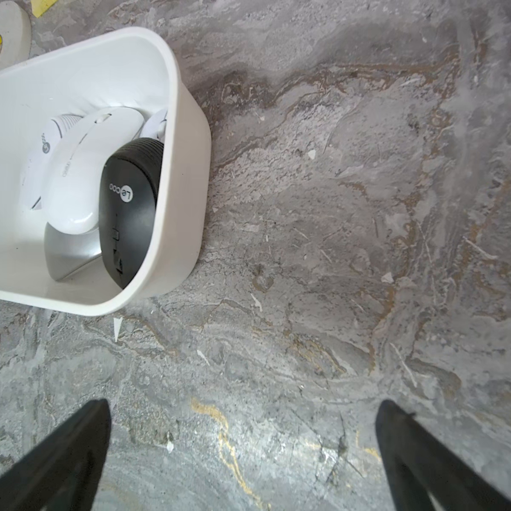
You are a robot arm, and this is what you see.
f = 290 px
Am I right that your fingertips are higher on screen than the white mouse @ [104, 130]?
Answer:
no
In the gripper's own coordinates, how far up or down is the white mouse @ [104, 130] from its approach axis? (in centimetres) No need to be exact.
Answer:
7 cm up
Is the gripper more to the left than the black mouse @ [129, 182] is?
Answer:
no
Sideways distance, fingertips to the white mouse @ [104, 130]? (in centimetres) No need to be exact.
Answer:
11 cm left
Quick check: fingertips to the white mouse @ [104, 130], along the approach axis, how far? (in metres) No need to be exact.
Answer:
0.17 m
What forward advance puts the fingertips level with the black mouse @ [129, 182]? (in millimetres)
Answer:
106 mm
